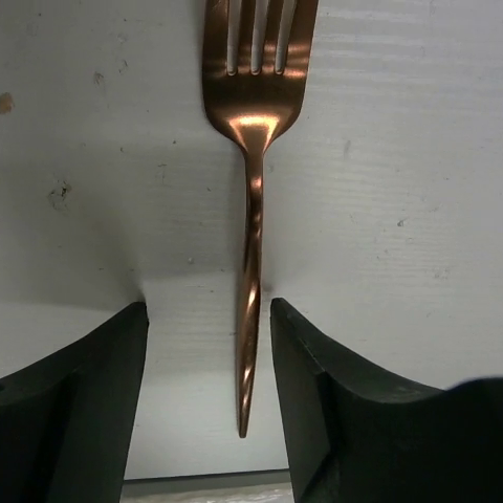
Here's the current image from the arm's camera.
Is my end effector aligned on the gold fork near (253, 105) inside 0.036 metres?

nope

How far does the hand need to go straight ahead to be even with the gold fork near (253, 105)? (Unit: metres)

0.015 metres or so.

